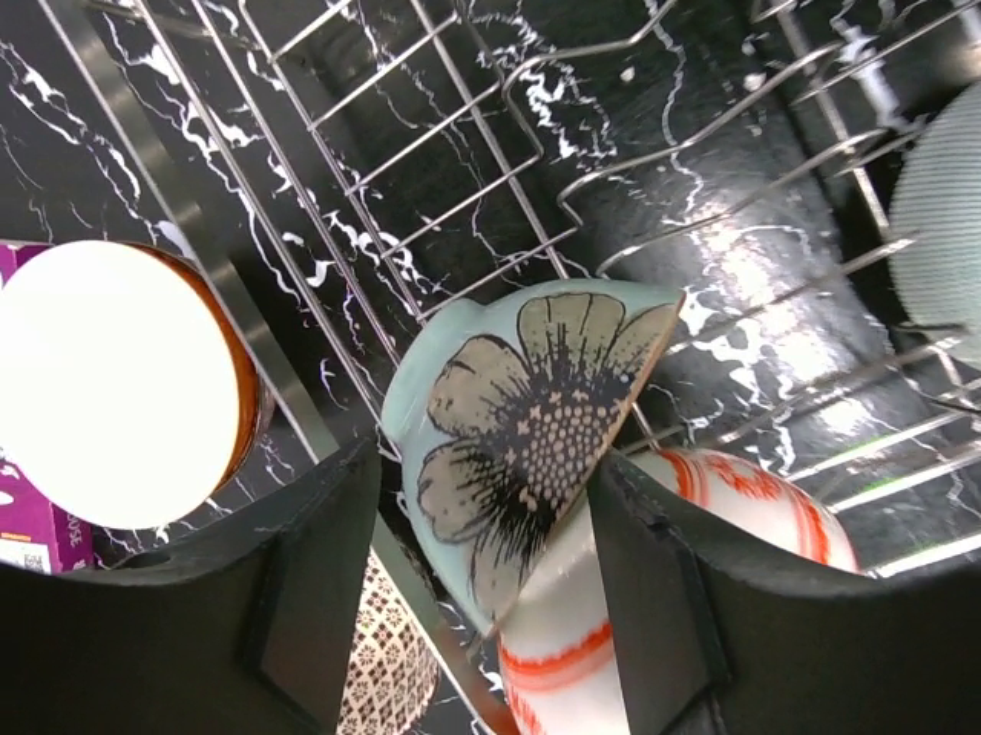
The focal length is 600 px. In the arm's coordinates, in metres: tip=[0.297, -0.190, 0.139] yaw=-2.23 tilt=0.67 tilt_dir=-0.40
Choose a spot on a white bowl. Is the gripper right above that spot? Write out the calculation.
White bowl: pixel (935, 207)
Going straight down, the gripper lands at: (485, 450)
Offset right in the picture ≈ 0.132 m
Offset up in the picture ≈ 0.065 m
Picture right, in the arm's axes = (cos(yaw), sin(yaw)) = (cos(-2.23), sin(-2.23)) = (-0.612, -0.790)
Picture up, in the arm's axes = (-sin(yaw), cos(yaw)) = (0.790, -0.612)
Move = offset right × picture right + offset up × picture up = 0.132 × (-0.612, -0.790) + 0.065 × (0.790, -0.612) = (-0.029, -0.144) m
Target = tip + move = (0.297, -0.190) + (-0.029, -0.144) = (0.268, -0.334) m
Distance to move = √((-0.029)² + (-0.144)²) = 0.147 m
Lined up (within 0.02 m)? 0.147 ≥ 0.02, so no
